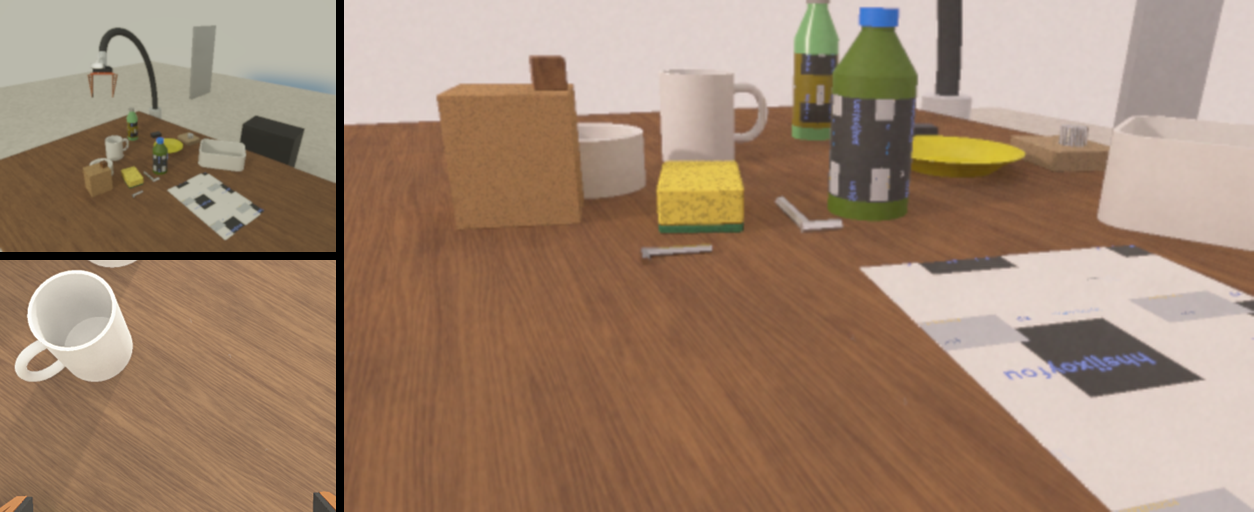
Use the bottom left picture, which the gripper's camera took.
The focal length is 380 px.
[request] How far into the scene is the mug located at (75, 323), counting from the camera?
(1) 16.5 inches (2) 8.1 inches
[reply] 1
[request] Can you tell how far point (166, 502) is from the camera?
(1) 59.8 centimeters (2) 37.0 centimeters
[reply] 2
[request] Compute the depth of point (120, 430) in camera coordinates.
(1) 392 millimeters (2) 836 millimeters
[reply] 1
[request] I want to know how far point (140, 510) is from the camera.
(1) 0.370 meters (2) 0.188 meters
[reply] 1
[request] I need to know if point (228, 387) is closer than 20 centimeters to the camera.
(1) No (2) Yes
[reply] 1
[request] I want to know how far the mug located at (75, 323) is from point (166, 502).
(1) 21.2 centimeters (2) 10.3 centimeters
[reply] 1
